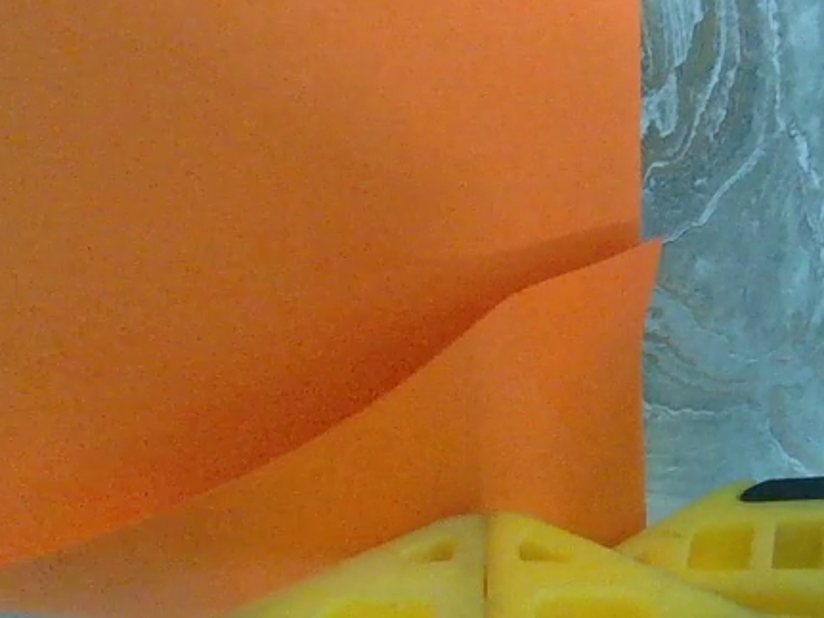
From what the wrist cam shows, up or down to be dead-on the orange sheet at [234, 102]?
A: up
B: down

A

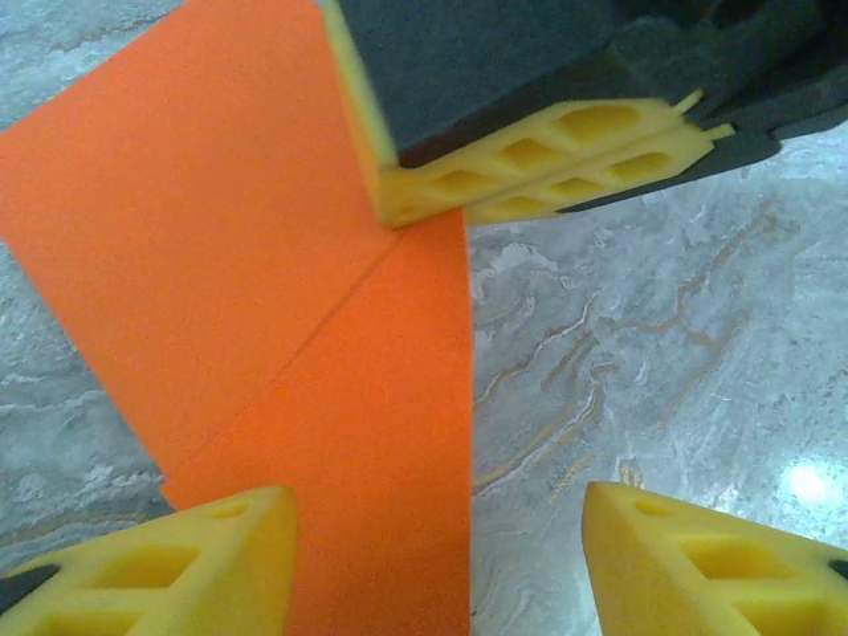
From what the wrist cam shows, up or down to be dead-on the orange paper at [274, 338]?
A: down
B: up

B

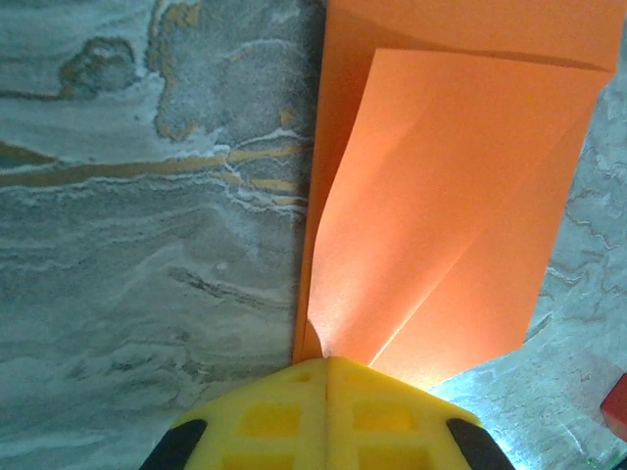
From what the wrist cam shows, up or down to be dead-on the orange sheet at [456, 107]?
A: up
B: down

A

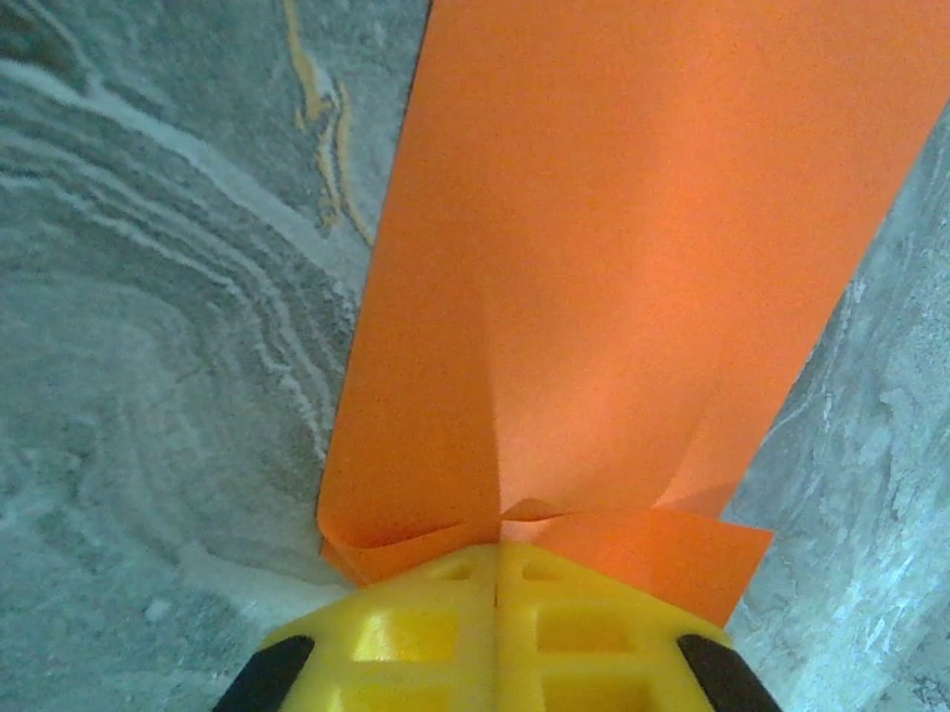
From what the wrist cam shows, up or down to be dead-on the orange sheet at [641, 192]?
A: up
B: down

A

